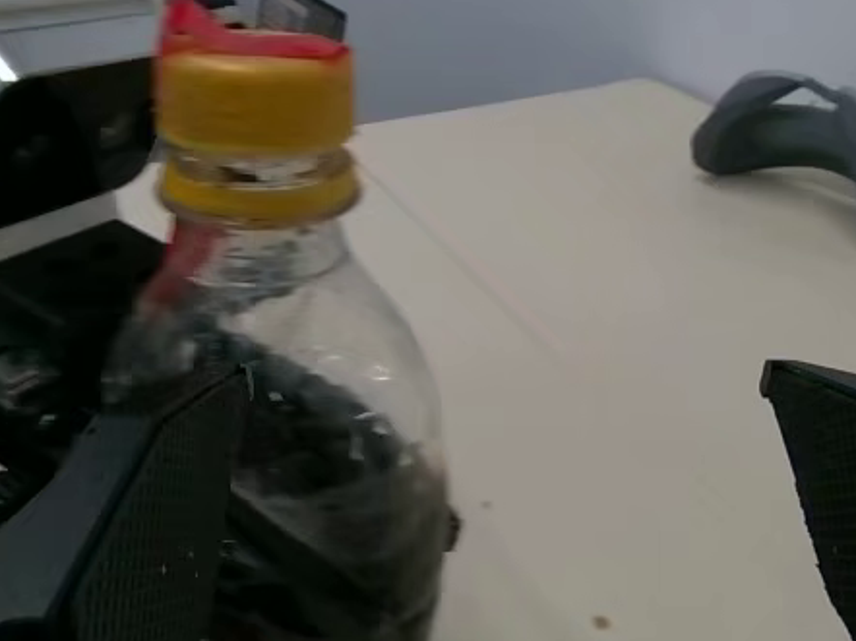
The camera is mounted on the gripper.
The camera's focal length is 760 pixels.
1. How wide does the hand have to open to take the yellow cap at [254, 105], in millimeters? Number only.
13
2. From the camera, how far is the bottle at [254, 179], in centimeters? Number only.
10.8
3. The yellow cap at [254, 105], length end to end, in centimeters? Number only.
2.7
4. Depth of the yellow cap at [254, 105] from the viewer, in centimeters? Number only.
10.1
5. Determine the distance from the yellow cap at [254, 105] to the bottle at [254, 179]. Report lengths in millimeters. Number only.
11
